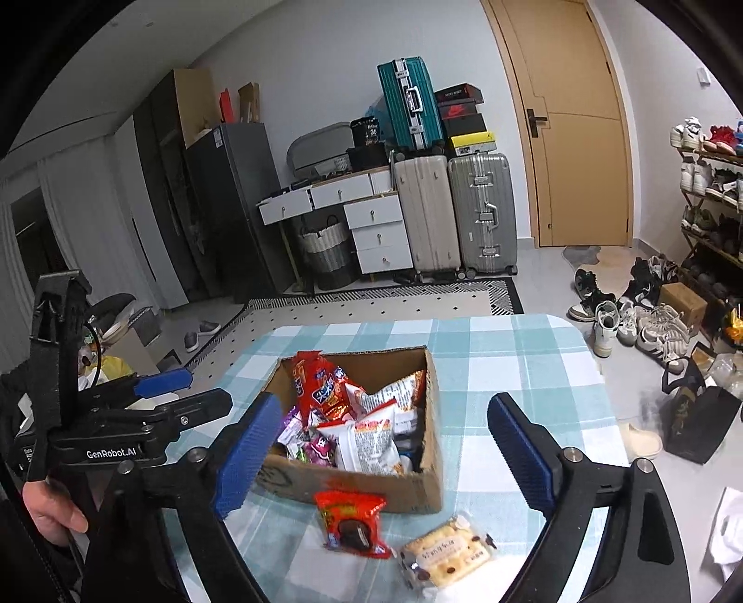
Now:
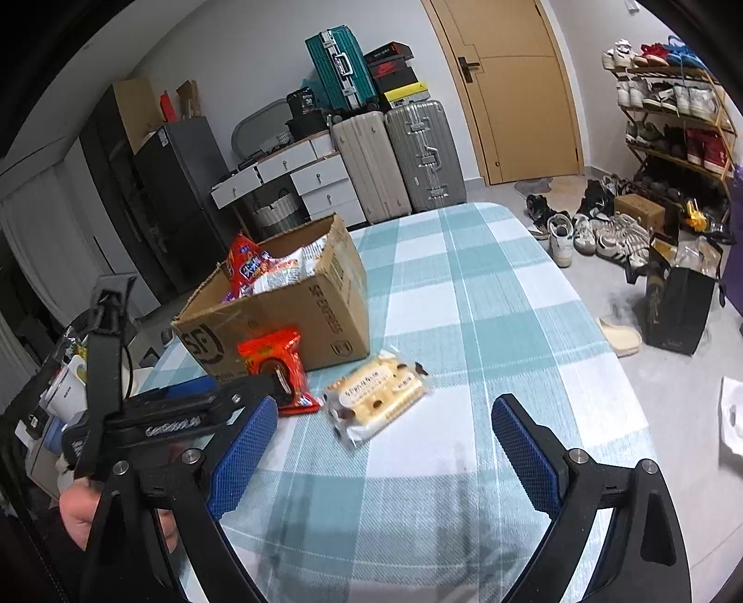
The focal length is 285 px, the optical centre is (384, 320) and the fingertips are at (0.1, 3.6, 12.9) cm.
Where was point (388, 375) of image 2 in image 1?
[463, 546]
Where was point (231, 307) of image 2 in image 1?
[318, 470]
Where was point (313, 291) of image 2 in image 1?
[414, 482]
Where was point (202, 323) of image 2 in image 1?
[276, 467]
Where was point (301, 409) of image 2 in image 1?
[374, 555]
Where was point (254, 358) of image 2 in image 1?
[334, 513]
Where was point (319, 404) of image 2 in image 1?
[393, 554]
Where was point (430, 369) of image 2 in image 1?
[496, 538]
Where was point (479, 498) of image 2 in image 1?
out of view
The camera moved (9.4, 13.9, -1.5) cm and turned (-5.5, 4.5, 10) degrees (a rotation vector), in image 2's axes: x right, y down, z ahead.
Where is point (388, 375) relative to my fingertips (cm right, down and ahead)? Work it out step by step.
Match in image 1: (463, 546)
Lens distortion: too large to triangulate
Depth ≈ 25.2 cm
Right of the camera = (x - centre x) · depth / focal length = (388 - 384) · 25.2 / 285 = 0.4 cm
Down from the camera = (y - centre y) · depth / focal length = (375 - 320) · 25.2 / 285 = 4.9 cm
From the fingertips = (right, down, depth) - fingertips = (0.4, 4.9, 25.2) - (0.1, 3.6, 12.9) = (0.3, 1.3, 12.3) cm
Is that point where the fingertips would close? no
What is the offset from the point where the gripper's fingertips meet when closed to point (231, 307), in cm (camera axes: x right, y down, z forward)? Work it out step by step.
Match in image 1: (318, 470)
Lens distortion: too large to triangulate
Depth ≈ 25.4 cm
Right of the camera ≈ -15.1 cm
Down from the camera ≈ -1.4 cm
From the fingertips = (right, down, depth) - fingertips = (-15.1, -1.4, 25.4) - (0.1, 3.6, 12.9) = (-15.2, -5.0, 12.5) cm
Is that point where the fingertips would close? no
